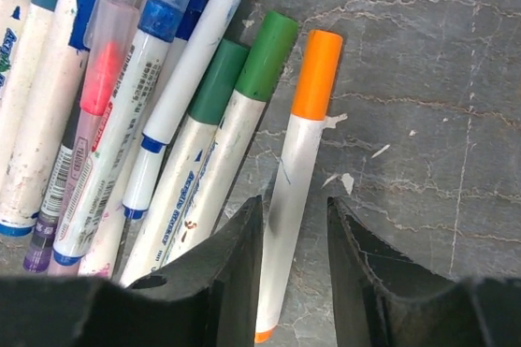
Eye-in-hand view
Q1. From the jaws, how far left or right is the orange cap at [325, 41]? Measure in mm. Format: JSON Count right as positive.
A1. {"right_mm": 10}

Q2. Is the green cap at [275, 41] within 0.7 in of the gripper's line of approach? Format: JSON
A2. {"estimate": false}

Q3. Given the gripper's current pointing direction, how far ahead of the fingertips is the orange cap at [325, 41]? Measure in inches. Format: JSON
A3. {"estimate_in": 1.5}

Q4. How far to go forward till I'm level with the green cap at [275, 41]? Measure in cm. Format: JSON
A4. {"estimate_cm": 3.7}

